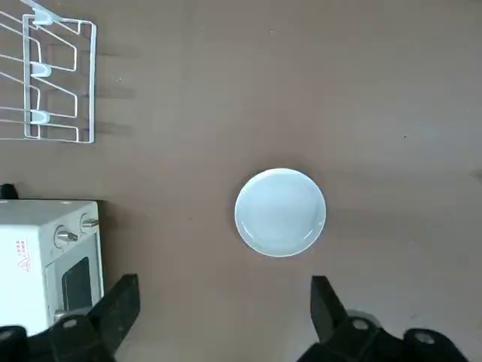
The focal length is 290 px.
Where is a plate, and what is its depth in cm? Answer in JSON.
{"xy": [280, 209], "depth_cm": 60.1}
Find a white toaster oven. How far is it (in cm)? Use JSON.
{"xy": [50, 264], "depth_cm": 43.8}
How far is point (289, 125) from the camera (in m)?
0.584
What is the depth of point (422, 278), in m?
0.634
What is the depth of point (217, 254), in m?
0.627
